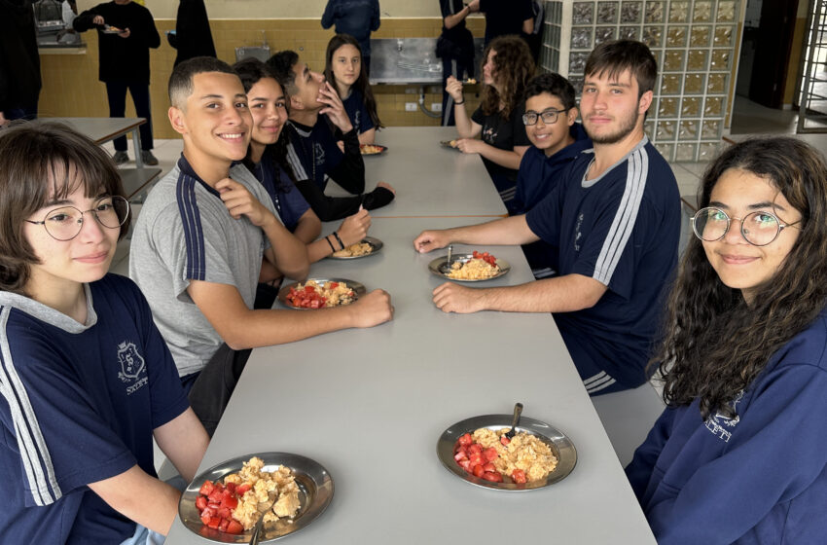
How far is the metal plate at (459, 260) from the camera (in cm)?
234.7
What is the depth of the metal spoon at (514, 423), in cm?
141.1
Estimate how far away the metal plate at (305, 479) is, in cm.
124.0
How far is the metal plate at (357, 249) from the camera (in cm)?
256.1
